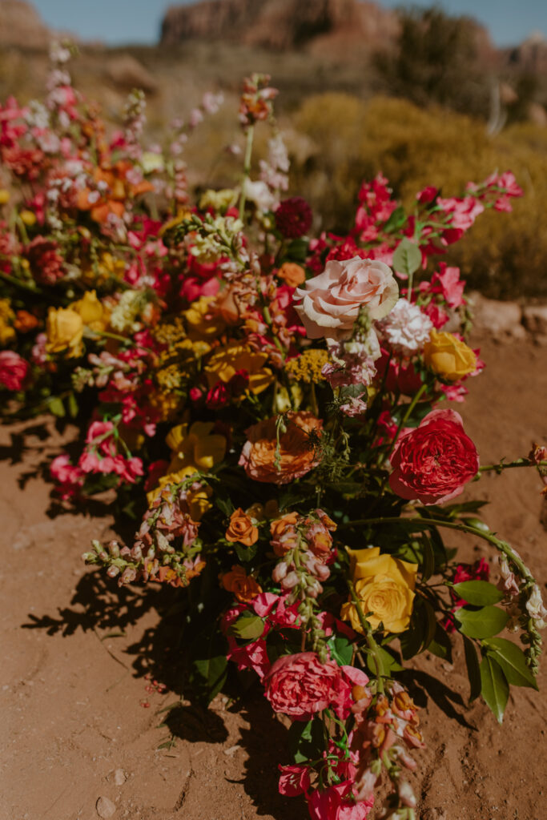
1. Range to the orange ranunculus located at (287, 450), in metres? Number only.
0.624
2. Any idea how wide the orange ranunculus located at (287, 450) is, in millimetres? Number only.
90
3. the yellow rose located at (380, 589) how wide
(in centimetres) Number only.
7.9
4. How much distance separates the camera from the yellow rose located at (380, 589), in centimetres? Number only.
63.7
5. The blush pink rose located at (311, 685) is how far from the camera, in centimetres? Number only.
53.0
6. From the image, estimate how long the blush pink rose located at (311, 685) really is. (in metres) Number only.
0.085
